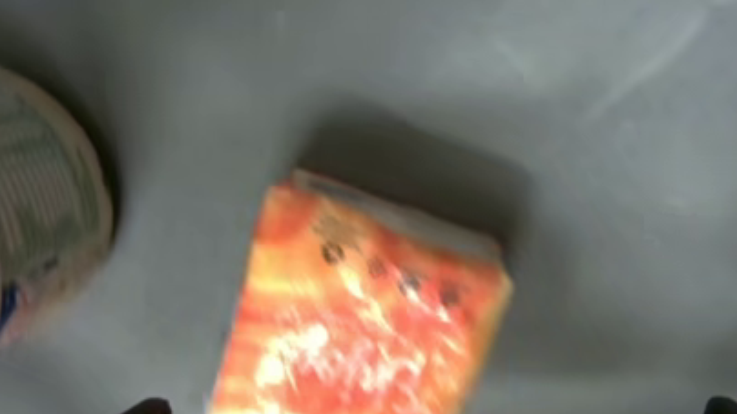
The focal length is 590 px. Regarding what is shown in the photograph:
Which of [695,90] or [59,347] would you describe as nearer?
[695,90]

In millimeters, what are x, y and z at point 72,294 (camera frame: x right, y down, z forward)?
(-69, 21, 143)

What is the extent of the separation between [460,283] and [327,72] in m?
0.057

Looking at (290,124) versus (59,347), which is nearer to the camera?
(290,124)

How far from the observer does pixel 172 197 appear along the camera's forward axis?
0.495ft

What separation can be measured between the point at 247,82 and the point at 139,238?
5.0 cm

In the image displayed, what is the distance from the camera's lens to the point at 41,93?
144 mm

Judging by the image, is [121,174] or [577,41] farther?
[121,174]

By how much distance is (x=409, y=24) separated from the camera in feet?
0.434

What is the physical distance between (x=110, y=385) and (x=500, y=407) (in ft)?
0.353

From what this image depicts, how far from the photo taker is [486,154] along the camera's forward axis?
0.137 metres

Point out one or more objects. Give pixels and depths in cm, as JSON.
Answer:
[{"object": "orange packet", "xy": [354, 358], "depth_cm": 12.6}]

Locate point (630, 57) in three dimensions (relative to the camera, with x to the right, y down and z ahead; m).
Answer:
(0.058, -0.033, 0.127)

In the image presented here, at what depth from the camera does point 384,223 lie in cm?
12.6

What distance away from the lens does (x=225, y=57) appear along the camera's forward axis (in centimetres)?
14.0

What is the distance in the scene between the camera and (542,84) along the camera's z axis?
0.131m

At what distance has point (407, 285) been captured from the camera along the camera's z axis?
0.396 feet
